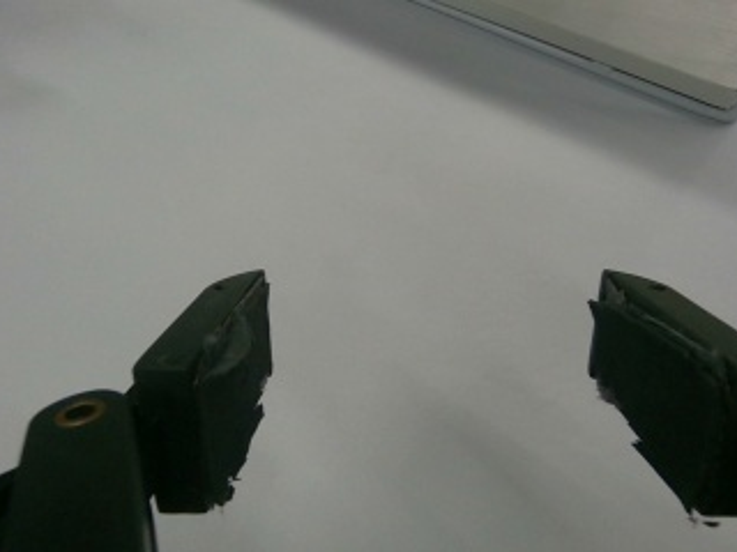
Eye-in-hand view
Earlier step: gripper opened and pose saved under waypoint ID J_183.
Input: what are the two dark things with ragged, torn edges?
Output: Worn gripper fingers
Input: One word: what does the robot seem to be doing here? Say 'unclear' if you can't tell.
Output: Unclear
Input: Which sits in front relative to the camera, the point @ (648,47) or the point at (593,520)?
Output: the point at (593,520)
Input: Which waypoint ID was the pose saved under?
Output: The pose was saved under waypoint ID J_183.
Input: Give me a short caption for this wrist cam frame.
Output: Open gripper over a white surface
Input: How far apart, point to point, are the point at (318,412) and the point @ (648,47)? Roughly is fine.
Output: 20 centimeters
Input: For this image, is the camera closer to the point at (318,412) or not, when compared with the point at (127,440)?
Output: no
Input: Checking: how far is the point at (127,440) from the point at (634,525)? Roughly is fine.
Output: 14 centimeters
